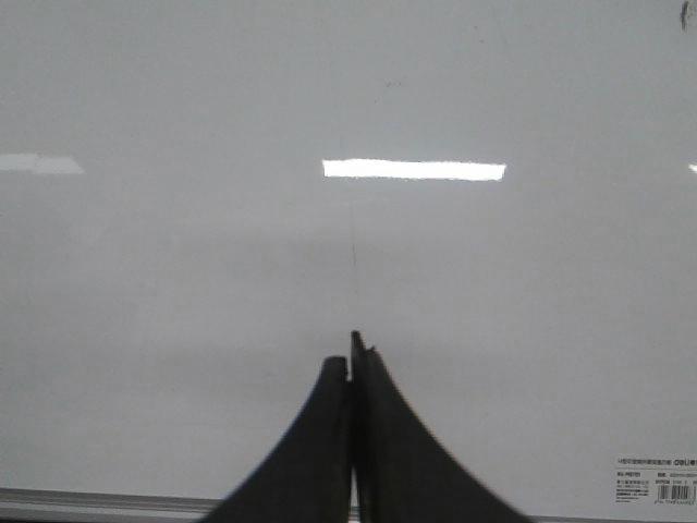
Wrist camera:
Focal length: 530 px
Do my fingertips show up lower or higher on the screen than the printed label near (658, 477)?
Higher
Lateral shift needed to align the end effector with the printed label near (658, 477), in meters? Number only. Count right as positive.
0.177
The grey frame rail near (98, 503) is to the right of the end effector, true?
No
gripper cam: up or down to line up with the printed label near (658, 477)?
down
